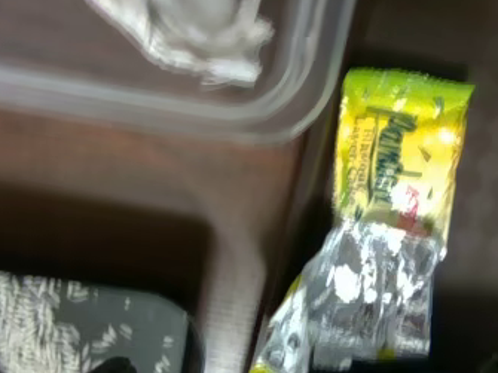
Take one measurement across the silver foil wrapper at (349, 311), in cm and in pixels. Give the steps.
Real span ≈ 7.0 cm
Opposite edges: (341, 369), (363, 222)
Span in pixels = √((363 - 341)² + (369 - 222)²) = 149 px
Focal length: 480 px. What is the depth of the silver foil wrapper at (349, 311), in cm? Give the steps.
Distance = focal length × real span / span in pixels = 480 × 7.0 / 149 = 22.6 cm
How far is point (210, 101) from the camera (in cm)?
20.6
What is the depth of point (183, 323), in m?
0.220
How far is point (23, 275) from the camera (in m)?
0.209
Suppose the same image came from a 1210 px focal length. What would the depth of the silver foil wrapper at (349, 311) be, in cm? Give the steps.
Distance = focal length × real span / span in pixels = 1210 × 7.0 / 149 = 56.8 cm
